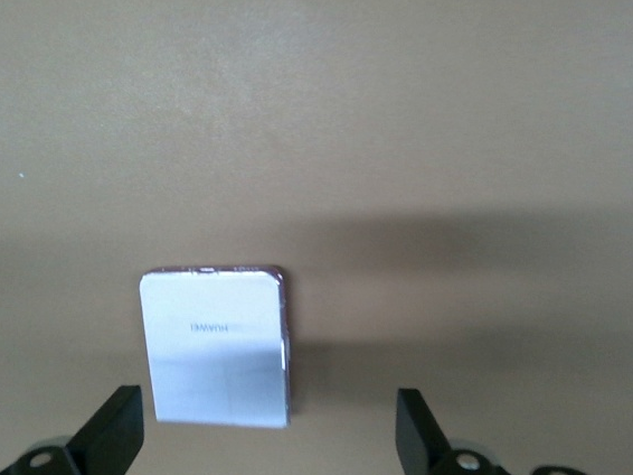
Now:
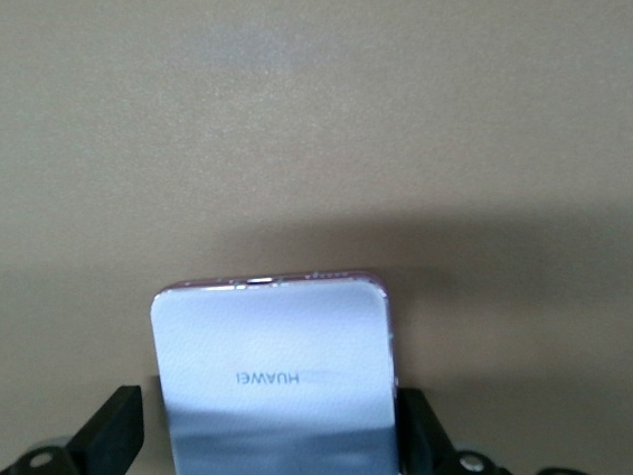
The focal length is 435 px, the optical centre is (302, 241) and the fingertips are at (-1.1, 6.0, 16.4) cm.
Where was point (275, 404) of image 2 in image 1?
[213, 343]
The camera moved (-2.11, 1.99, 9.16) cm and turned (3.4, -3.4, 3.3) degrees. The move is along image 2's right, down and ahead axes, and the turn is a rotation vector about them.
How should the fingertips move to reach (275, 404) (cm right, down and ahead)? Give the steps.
Same point in image 1: (213, 343)
Lens distortion: small
Corrected for the turn = (213, 343) rotated by (-3.4, 3.4, -3.3) degrees = (245, 374)
Parallax in x = 245 − 275 = -30 px
Pixels from centre = 245 − 302 = -57 px
Depth = (focal length × move right − pixels from centre × move ahead) / parallax = (435 × (-2.11) − (-57) × 9.16) / (-30) = (-917.85 − (-522.12)) / (-30) = -395.73 / (-30) = 13.2 cm
Right of the camera = (x − centre x) × depth / focal length = (275 − 302) × 13.2 / 435 = -0.8 cm
Down from the camera = (y − centre y) × depth / focal length = (404 − 241) × 13.2 / 435 = 4.9 cm
From the fingertips = (right, down, depth) − fingertips = (-0.8, 4.9, 13.2) − (-1.1, 6.0, 16.4) = (0.3, -1.1, -3.2) cm
If I closed now, would that point be between the fingertips? maybe
